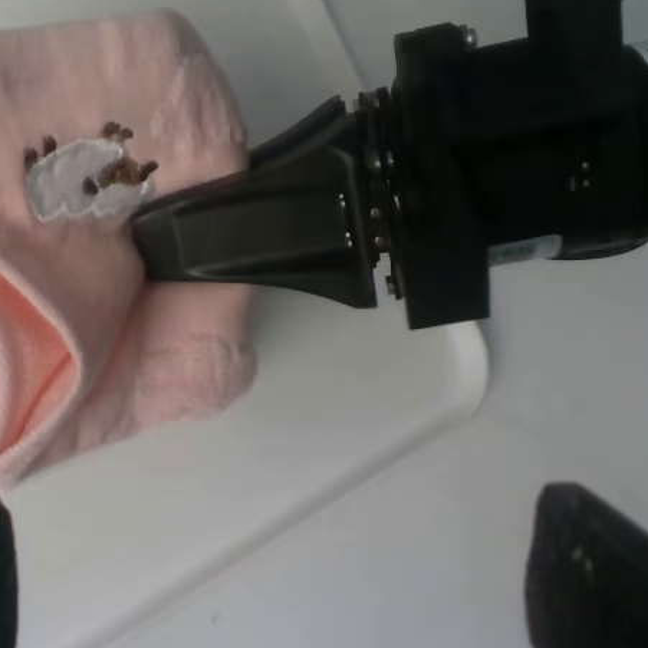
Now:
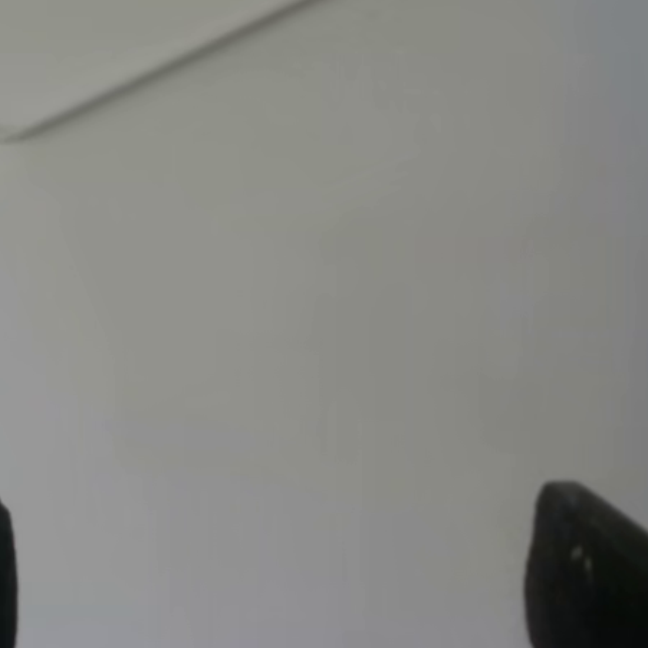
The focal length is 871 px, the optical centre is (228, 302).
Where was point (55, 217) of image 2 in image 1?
out of view
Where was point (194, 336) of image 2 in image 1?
out of view
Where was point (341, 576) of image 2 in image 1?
out of view
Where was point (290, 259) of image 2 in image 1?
out of view
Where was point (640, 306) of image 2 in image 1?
out of view
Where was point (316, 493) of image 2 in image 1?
out of view
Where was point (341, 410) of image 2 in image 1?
out of view
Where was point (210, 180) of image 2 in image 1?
out of view
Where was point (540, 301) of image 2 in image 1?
out of view
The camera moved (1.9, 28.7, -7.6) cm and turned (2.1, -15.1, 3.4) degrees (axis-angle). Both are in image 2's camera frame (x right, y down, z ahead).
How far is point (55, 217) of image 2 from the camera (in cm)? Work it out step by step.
Same point in image 1: out of view, so can't triangulate
Depth ~ 39.0 cm
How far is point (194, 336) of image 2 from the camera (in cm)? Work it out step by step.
Same point in image 1: out of view, so can't triangulate
Depth ~ 38.1 cm
